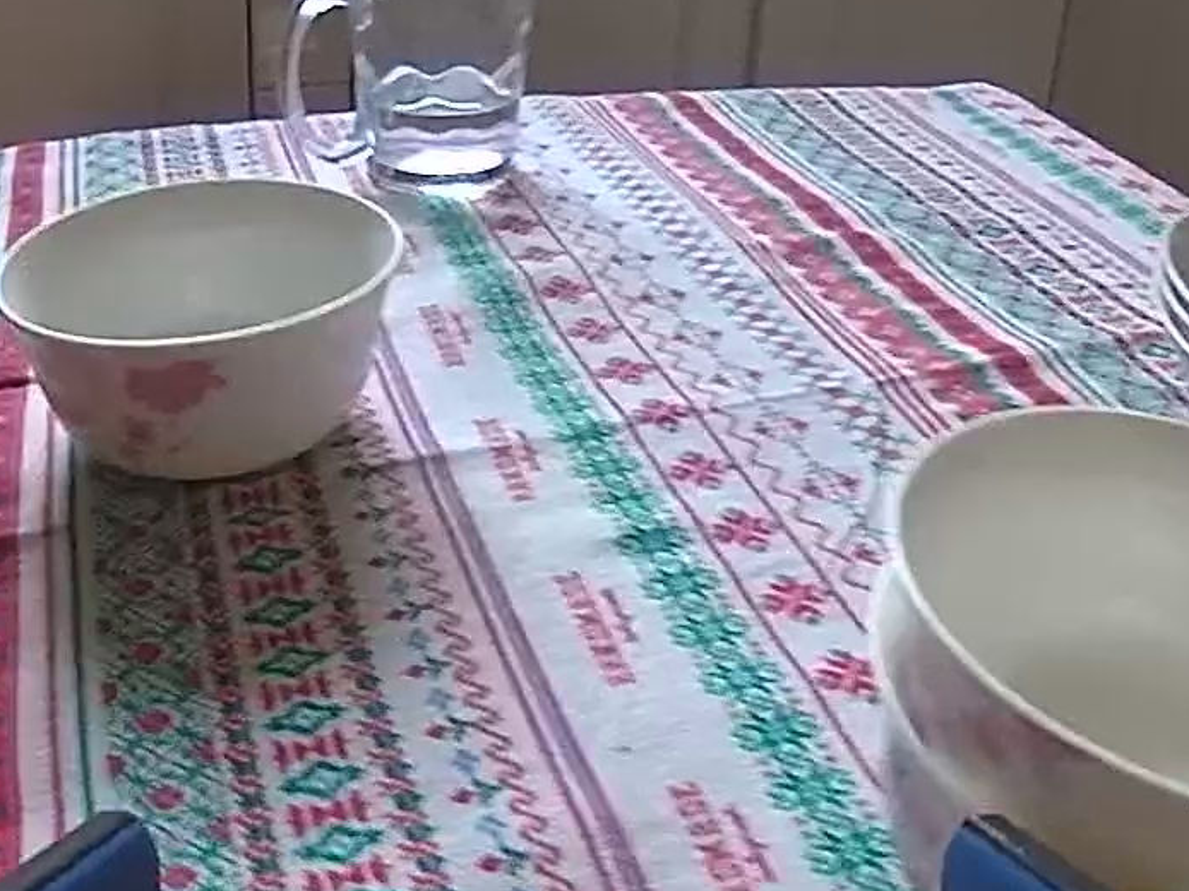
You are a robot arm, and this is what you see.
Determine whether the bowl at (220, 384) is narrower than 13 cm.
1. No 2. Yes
2. Yes

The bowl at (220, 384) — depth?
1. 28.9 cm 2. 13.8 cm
1. 28.9 cm

